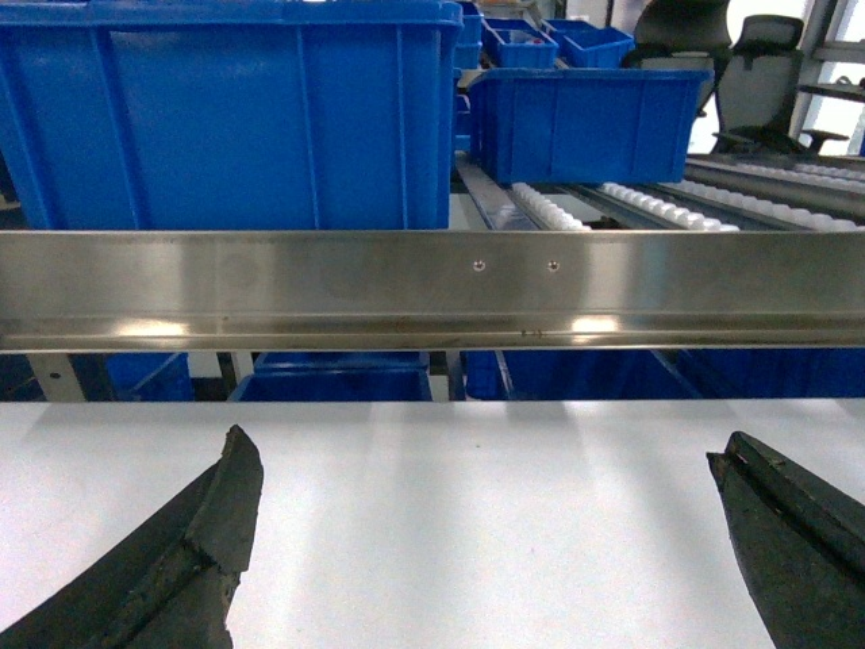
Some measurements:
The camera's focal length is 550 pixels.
How far does the hand have to reach forward to get level with the ribbed blue crate seen at 184,114? Measure in inches. Format: JSON
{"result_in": 13.2}
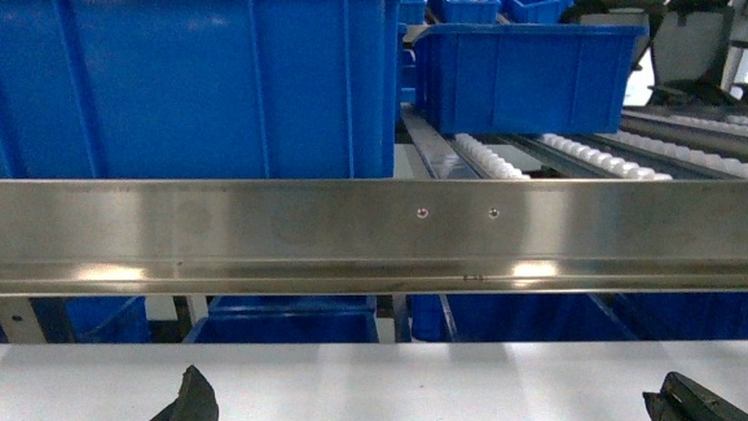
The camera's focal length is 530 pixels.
How far does the hand have to reach forward to get level with the ribbed blue crate seen at 114,68? Measure in inches. Format: JSON
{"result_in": 13.2}
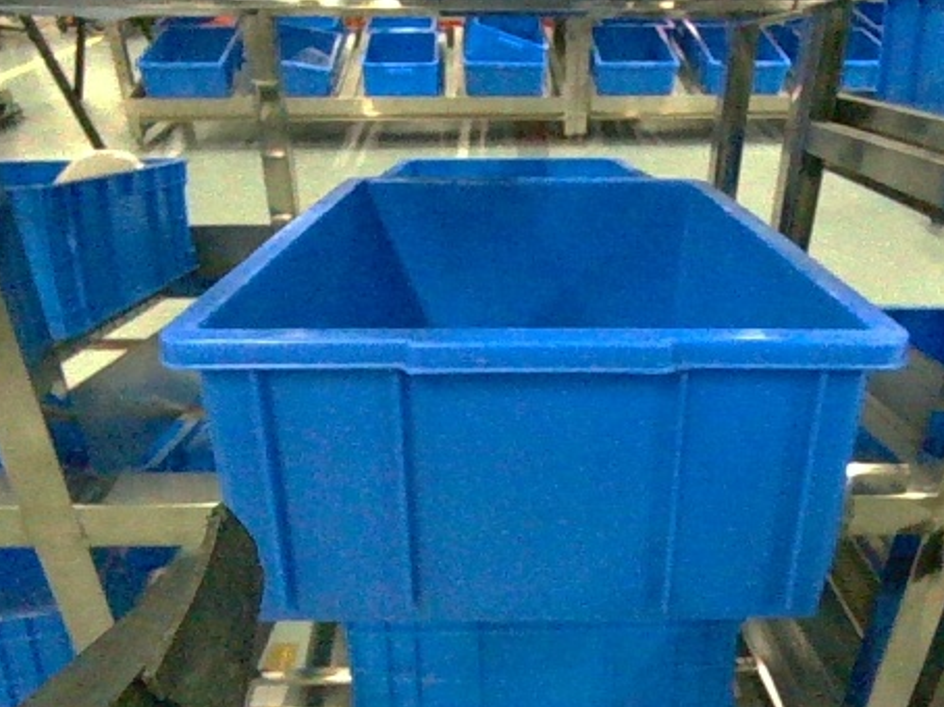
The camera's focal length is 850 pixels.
How far does the hand have to reach forward to get level with the ribbed blue crate seen at 470,421? Measure in inches. Format: JSON
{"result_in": 10.2}
